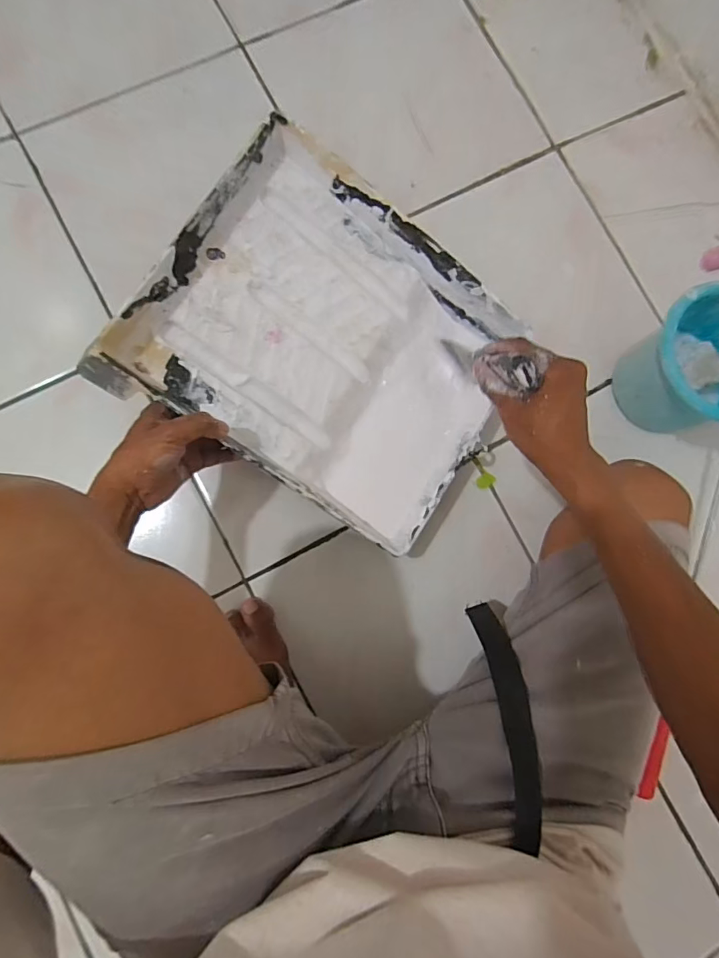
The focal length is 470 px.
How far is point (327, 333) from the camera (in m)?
0.452
